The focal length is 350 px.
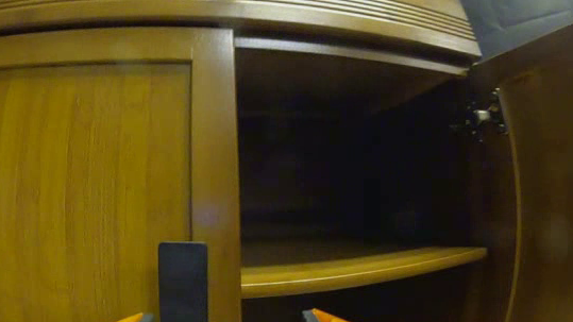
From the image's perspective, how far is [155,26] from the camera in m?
0.241

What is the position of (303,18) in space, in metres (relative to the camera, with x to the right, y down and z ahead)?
(0.019, -0.137, 0.269)

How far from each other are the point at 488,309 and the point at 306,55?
355 mm

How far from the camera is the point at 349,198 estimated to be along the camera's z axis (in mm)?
614

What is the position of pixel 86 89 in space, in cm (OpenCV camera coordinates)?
(-14.3, -6.0, 21.1)

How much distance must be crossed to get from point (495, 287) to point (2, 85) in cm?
50.5

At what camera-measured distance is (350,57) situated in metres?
0.297

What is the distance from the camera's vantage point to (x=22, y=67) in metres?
0.196

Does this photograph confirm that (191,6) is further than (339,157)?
No

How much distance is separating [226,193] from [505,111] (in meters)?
0.284

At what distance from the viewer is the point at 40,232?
0.187 m

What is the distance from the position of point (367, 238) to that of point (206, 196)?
33.2 centimetres

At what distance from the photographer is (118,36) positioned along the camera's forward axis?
0.727 ft

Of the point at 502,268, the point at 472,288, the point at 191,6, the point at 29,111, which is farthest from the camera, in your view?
the point at 472,288

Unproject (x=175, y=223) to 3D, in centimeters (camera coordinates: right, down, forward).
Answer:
(-7.4, 4.9, 21.8)

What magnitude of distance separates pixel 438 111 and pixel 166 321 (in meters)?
0.393

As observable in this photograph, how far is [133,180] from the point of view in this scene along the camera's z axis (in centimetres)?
21.4

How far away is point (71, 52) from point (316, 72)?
233 mm

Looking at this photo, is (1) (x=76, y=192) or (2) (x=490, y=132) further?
(2) (x=490, y=132)

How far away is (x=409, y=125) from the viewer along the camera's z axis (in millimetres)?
463

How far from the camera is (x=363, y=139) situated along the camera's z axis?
59.0 cm

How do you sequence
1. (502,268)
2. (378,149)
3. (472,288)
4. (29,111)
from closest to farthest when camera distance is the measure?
1. (29,111)
2. (502,268)
3. (472,288)
4. (378,149)
